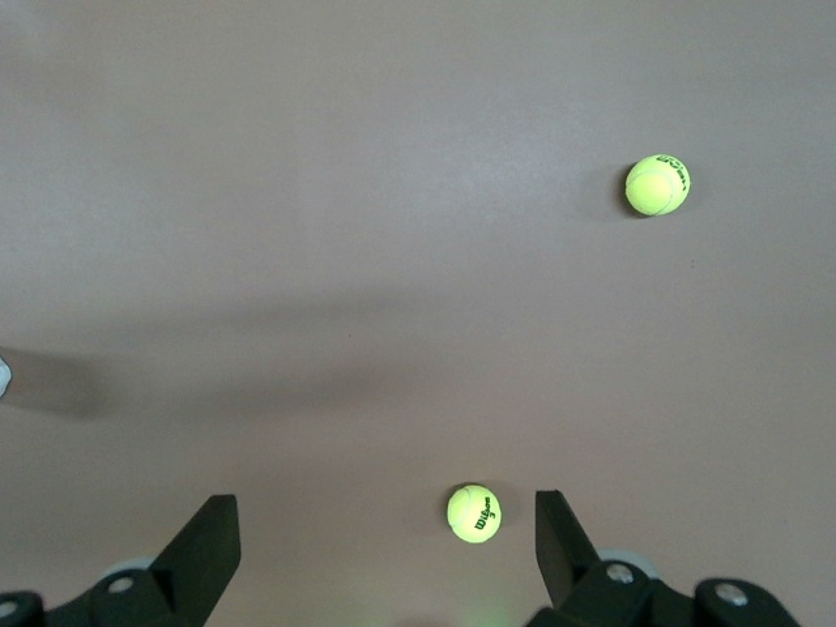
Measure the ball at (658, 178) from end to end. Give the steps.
Real size ≈ 6.5 cm
Edge pixels: (658, 154), (658, 214)
Size in the image = 214 - 154 = 60 px
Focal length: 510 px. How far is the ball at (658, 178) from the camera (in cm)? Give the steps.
Distance from the camera = focal length * real size / size in the image = 510 * 6.5 / 60 = 55.2 cm
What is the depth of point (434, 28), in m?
0.568
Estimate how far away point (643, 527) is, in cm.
68.5
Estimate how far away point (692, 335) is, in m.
0.635
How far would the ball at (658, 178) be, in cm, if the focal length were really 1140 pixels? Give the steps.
Distance from the camera = focal length * real size / size in the image = 1140 * 6.5 / 60 = 123.5 cm
